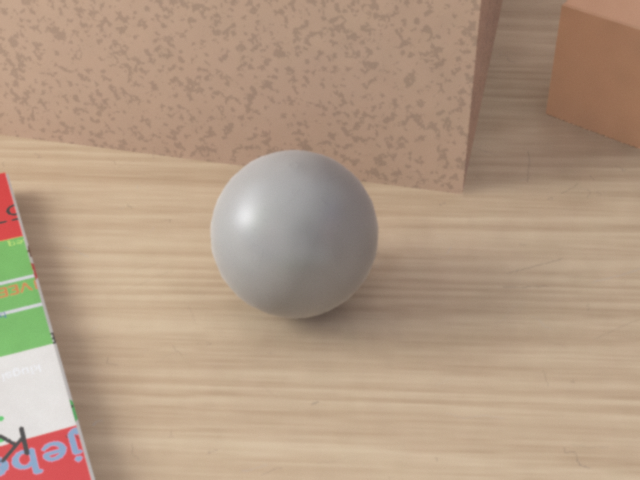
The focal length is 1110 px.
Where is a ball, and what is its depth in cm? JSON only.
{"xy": [294, 234], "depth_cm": 34.7}
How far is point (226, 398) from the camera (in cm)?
35.6
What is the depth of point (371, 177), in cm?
44.5
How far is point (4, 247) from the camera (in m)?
0.40
